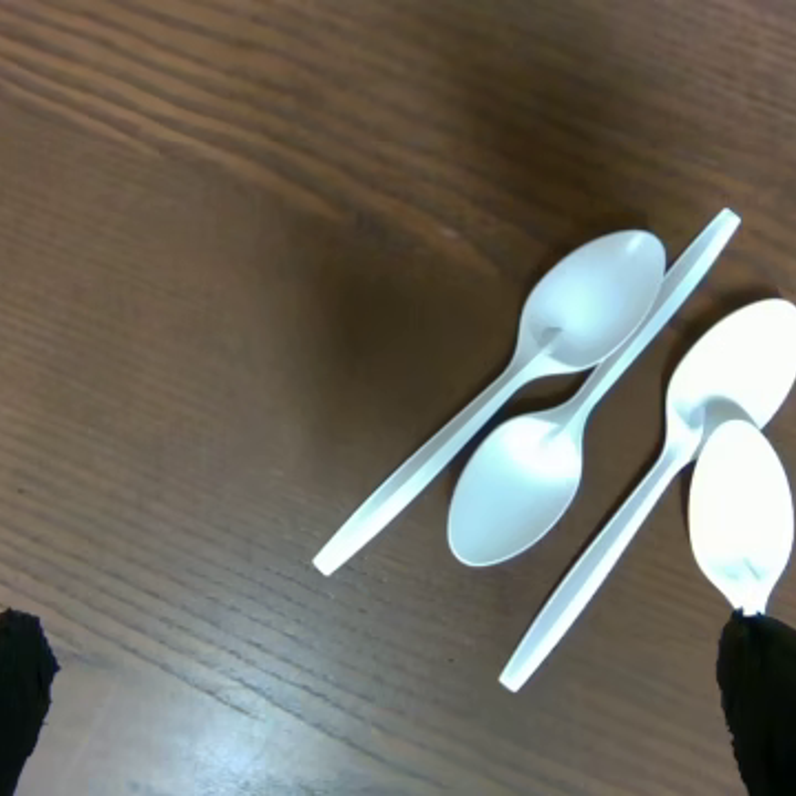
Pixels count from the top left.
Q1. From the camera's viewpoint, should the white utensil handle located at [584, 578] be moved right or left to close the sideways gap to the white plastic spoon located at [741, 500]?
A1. Right

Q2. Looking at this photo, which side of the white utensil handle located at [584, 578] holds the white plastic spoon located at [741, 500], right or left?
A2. Right

